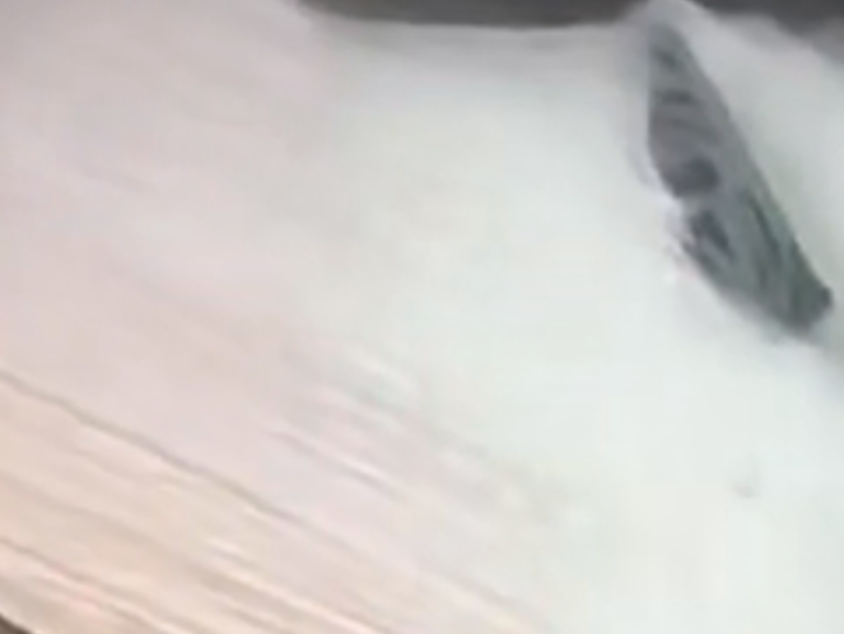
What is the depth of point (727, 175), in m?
0.46
